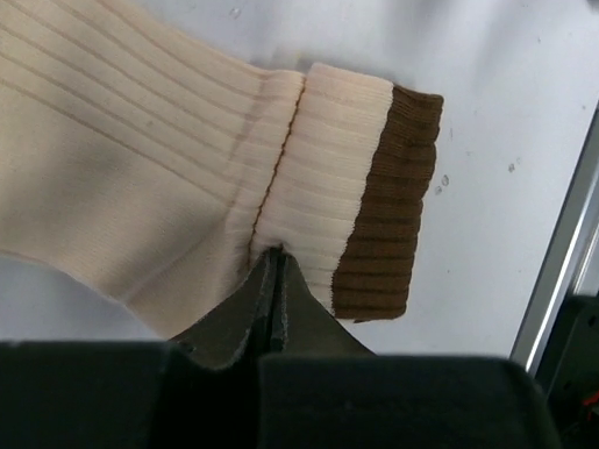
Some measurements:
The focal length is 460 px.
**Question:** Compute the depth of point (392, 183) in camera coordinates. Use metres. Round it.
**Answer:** 0.15 metres from the camera.

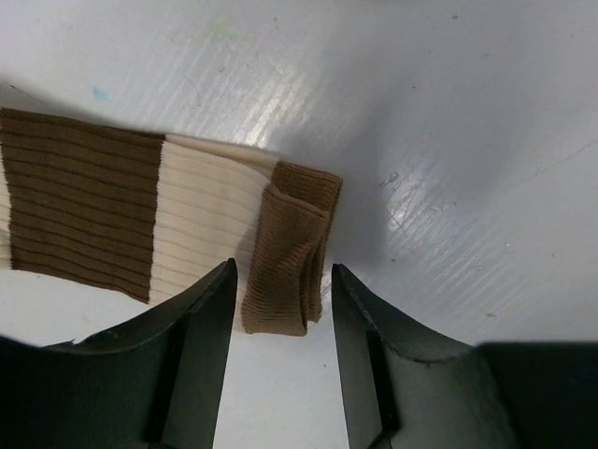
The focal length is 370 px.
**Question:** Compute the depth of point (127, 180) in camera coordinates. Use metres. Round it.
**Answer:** 0.15 metres from the camera.

